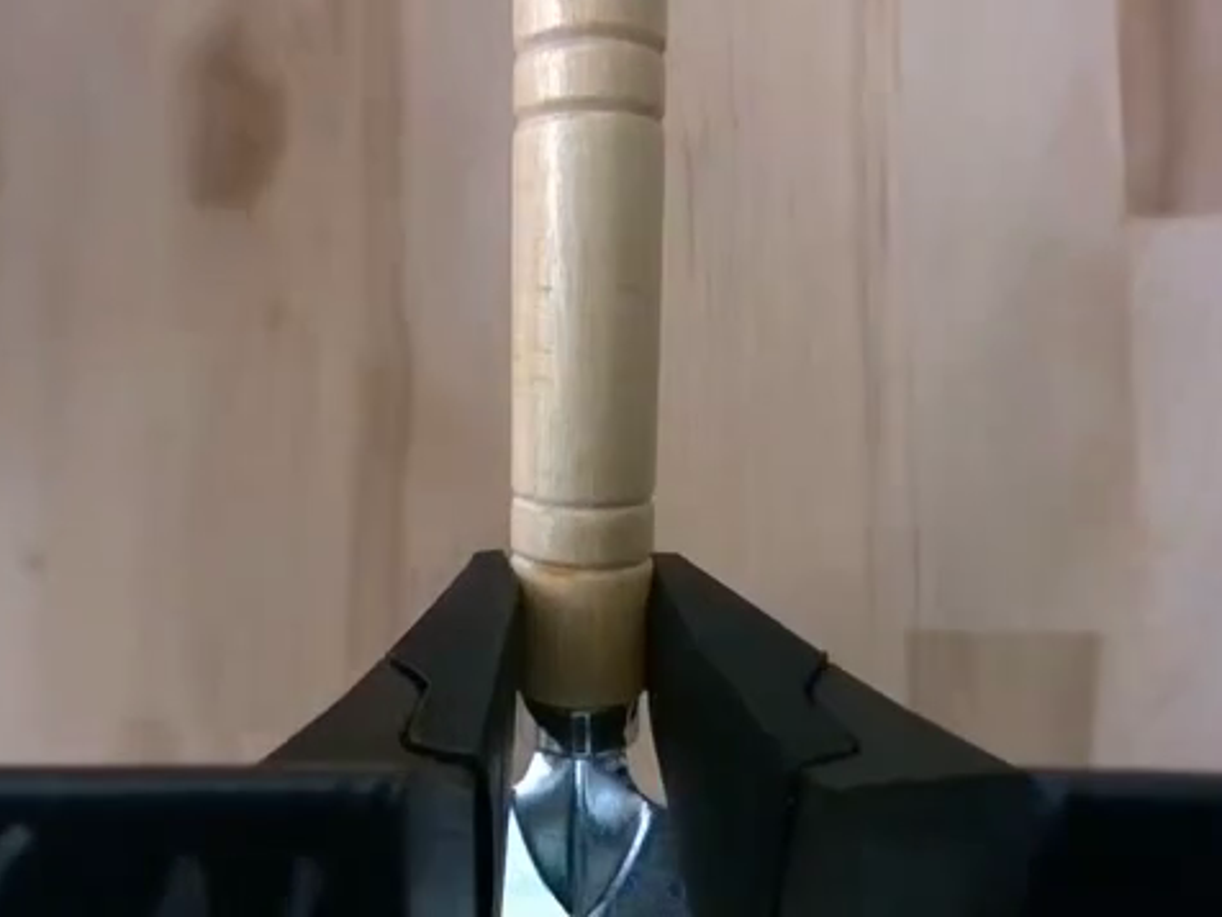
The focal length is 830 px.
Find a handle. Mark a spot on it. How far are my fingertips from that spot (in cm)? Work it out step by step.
Where the fingertips would meet: pixel (575, 606), depth ≈ 11.0 cm
Handle: pixel (586, 237), depth ≈ 9.1 cm
Forward = object depth − fingertip depth = 9.1 − 11.0 = -1.9 cm
Right of the fingertips ≈ 0.0 cm
Down from the fingertips ≈ -4.3 cm
Straight-line distance = √(forward² + right² + down²) = √((-1.9)² + 0.0² + (-4.3)²) = 4.7 cm
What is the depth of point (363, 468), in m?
0.147
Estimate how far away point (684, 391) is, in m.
0.144
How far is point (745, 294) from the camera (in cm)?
14.4
